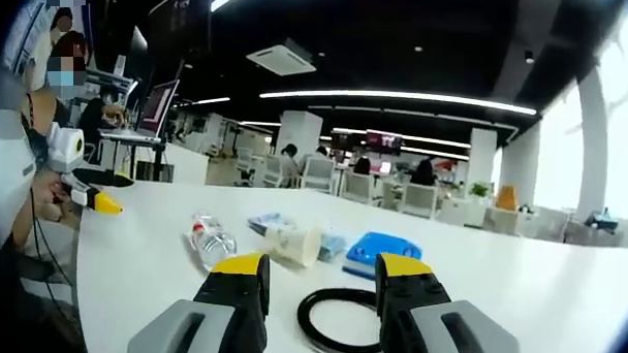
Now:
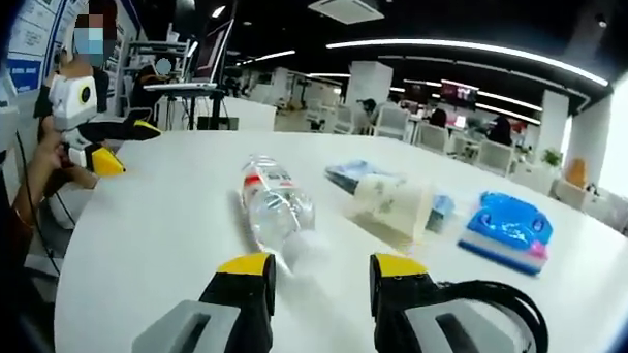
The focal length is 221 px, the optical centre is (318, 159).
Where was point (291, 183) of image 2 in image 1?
[222, 229]
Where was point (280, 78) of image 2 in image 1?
[213, 125]
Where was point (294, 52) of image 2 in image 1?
[229, 99]
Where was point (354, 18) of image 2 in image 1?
[288, 70]
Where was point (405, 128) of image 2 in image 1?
[331, 177]
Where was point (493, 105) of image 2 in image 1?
[421, 148]
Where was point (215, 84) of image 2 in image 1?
[159, 139]
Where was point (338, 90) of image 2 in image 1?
[269, 139]
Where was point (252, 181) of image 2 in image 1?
[198, 227]
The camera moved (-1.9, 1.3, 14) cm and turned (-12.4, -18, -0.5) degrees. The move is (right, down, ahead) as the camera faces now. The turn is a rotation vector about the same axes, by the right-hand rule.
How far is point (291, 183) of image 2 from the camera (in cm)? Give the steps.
Same point in image 1: (222, 229)
Lens distortion: too large to triangulate
Estimated depth ≈ 20.9 cm
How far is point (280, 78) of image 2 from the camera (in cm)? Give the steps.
Same point in image 1: (213, 125)
Lens distortion: too large to triangulate
Estimated depth ≈ 475.0 cm
